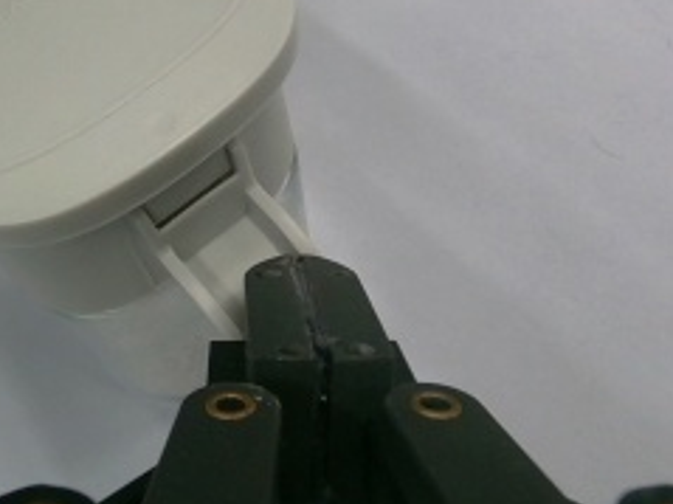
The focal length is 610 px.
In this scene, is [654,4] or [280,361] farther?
[654,4]

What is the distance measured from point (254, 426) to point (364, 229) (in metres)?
0.143

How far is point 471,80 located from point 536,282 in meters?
0.084

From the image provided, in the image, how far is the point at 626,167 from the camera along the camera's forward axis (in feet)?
0.699

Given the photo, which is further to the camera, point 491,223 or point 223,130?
point 491,223

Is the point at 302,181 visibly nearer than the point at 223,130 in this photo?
No

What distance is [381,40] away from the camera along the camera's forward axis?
0.249 meters

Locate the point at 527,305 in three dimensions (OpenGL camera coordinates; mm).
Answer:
(56, -16, -191)

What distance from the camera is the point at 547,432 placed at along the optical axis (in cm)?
17.3

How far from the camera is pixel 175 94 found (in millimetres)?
101

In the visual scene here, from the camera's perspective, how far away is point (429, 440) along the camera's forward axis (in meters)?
0.068

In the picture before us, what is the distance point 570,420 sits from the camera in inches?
6.85

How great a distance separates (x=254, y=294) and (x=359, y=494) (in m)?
0.033

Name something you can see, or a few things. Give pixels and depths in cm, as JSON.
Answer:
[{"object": "latch", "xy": [215, 223], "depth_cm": 10.5}]

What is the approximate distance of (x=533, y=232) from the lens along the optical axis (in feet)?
0.667

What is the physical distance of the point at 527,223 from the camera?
0.672 ft

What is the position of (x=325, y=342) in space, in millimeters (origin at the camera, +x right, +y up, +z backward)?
(-2, -12, -84)

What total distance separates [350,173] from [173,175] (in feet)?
0.408
